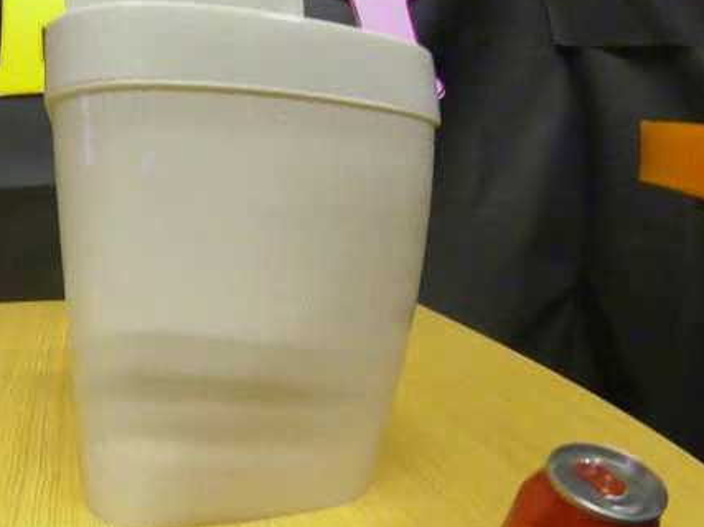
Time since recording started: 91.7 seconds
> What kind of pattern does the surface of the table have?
A light wood grain
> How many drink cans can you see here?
There is one drink can.
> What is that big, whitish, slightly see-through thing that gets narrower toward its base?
It looks like a plastic bin.
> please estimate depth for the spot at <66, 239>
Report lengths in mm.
approx. 190 millimeters
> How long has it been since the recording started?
It has been 91.7 seconds since the recording started.
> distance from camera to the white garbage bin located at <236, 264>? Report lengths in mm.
approx. 206 millimeters
